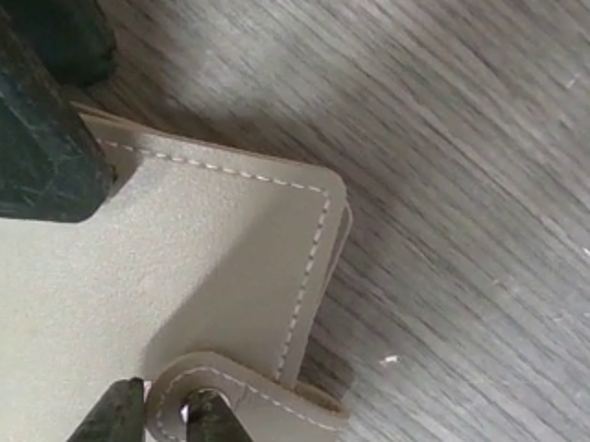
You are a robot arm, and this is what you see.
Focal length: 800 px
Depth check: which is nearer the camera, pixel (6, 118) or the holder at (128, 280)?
Pixel (6, 118) is the nearer one.
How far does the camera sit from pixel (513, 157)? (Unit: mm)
Roughly 149 mm from the viewpoint.
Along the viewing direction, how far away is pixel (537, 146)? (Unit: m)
Pixel (537, 146) sits about 0.148 m away.
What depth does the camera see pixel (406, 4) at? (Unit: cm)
Depth: 14.3 cm.
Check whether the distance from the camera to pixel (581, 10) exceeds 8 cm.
yep
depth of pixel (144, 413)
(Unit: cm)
It's roughly 14.5 cm from the lens.
